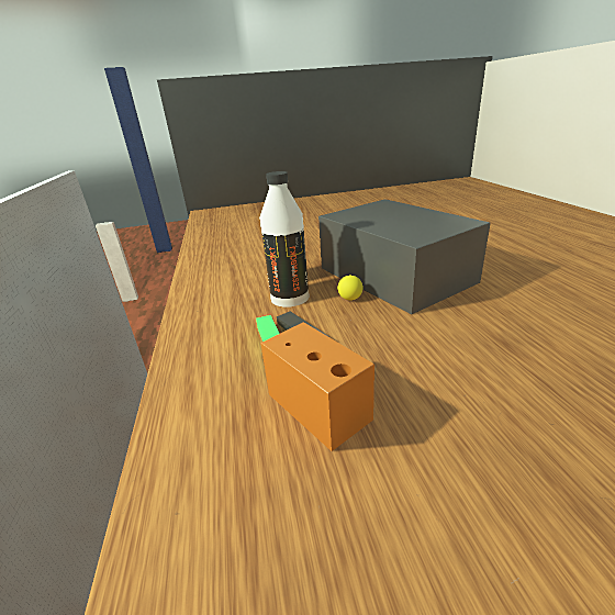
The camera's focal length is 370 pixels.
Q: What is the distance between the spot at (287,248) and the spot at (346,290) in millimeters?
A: about 112 mm
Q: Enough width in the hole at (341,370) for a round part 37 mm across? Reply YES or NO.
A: NO
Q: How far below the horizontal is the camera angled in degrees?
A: about 29°
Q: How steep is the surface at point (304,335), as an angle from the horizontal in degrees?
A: about 0°
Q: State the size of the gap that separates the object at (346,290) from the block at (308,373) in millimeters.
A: about 173 mm
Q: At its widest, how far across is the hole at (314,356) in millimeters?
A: about 14 mm
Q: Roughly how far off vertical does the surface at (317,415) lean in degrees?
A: about 0°
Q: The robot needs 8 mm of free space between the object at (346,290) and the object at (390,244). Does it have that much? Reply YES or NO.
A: YES
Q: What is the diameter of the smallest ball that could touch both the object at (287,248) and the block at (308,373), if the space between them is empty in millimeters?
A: about 168 mm
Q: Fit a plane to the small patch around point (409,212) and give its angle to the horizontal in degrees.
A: about 0°
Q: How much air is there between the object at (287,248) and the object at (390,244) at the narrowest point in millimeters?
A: about 77 mm
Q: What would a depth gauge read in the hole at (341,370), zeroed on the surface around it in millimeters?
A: about 13 mm
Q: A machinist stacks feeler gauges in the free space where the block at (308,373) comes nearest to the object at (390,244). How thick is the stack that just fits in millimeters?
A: about 192 mm
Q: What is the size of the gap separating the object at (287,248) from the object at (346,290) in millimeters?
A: about 49 mm
